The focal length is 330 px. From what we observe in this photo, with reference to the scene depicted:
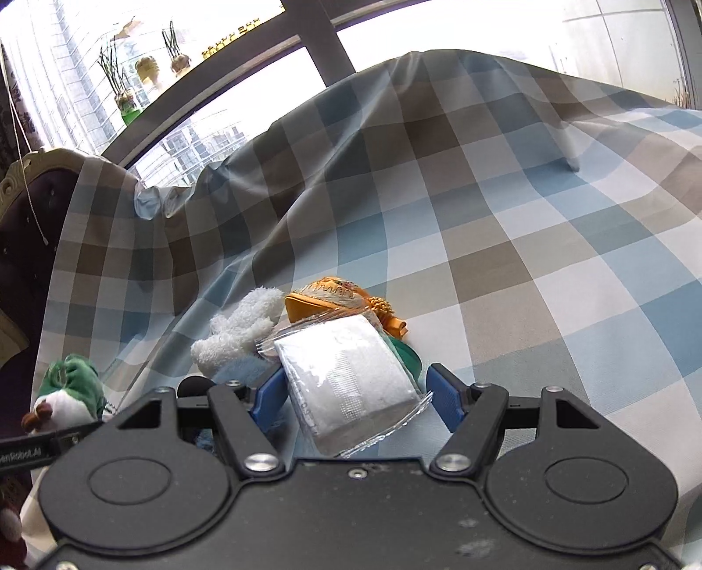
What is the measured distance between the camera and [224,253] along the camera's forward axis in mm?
533

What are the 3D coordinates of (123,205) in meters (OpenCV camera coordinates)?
(-0.487, -0.174, 0.534)

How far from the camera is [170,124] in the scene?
2.229ft

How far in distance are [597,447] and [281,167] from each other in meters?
0.51

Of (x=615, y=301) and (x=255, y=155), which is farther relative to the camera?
(x=255, y=155)

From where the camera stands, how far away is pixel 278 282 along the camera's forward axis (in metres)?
0.41

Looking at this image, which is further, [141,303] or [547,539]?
[141,303]

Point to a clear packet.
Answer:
[351,376]

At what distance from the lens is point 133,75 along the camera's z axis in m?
0.57

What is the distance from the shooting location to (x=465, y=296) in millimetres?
248

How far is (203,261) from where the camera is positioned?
530mm

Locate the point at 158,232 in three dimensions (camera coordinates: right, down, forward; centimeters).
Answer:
(-38.0, -11.0, 53.2)

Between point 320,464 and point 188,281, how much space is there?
0.55m

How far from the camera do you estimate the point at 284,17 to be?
49.2 cm

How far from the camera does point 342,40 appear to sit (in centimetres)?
54.5

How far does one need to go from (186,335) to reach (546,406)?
16.56 inches

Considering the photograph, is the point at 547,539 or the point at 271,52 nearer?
the point at 547,539

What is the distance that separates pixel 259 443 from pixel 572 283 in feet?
0.75
